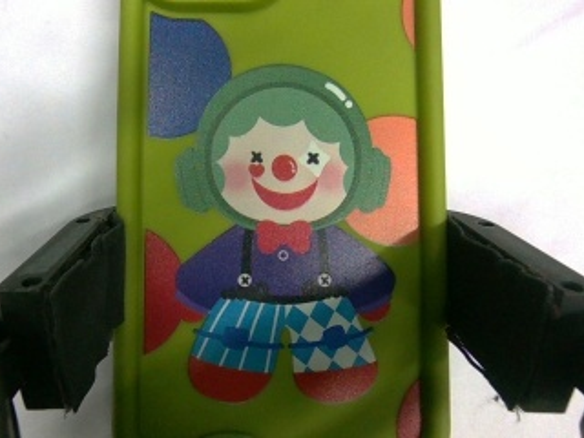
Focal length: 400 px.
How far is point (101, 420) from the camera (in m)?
0.09
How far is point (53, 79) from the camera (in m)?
0.10
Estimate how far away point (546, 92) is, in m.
0.11
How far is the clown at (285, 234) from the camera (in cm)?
8.2
